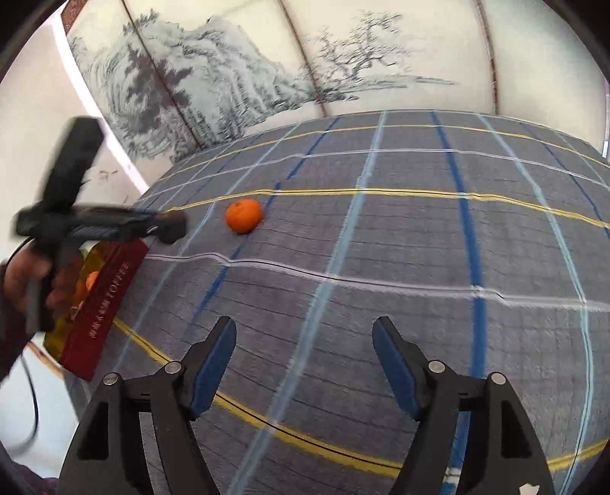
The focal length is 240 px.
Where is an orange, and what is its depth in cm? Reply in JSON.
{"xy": [244, 213], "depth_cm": 22.9}
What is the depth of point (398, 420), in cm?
9.2
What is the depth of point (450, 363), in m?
0.101
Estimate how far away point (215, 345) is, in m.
0.085
